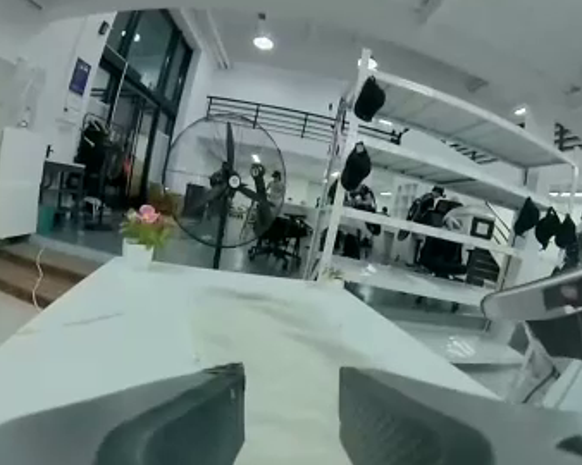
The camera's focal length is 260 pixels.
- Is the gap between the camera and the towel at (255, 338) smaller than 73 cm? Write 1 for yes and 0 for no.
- 1
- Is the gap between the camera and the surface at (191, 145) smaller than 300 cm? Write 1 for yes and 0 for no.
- 1
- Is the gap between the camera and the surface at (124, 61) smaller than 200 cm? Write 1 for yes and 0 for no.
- 0
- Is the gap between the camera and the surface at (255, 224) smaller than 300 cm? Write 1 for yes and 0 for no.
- 1
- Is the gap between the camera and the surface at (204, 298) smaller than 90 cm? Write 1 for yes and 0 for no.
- 1
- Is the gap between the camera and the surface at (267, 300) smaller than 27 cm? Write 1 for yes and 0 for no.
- 0
